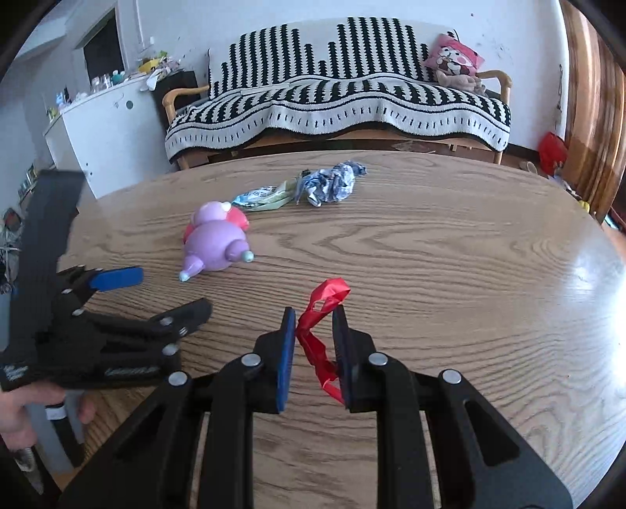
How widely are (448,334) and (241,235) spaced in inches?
6.51

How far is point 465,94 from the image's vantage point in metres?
0.673

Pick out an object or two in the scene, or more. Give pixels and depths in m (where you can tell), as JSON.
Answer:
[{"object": "red wrapper", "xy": [321, 313], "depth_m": 0.113}, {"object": "black-and-white striped blanket", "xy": [336, 98], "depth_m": 0.767}, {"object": "wooden table", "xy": [430, 255], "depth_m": 0.178}, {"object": "toy", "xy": [215, 239], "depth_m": 0.169}, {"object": "white cabinet", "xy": [105, 132]}, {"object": "blue-green wrapper", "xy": [262, 197], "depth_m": 0.237}]

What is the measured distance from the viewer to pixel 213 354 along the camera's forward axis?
0.139 meters

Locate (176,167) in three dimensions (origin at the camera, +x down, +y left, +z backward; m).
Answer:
(-0.699, 1.090, -1.575)

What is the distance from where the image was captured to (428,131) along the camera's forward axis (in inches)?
30.40

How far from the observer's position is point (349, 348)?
3.11 inches

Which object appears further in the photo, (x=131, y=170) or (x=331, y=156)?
(x=131, y=170)

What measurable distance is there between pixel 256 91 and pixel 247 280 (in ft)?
3.591

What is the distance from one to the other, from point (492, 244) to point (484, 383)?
0.428 feet

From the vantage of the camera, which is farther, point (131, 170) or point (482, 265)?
point (131, 170)

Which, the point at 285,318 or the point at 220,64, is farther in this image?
the point at 220,64

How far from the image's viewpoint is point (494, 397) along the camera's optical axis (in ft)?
0.305

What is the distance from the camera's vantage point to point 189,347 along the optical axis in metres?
0.144

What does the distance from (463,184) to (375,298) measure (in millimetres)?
208

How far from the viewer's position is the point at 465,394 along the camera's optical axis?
0.052m

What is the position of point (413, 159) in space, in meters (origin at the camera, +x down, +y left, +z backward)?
(-0.137, -0.140, -0.301)

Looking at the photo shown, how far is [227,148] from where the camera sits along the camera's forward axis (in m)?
0.934
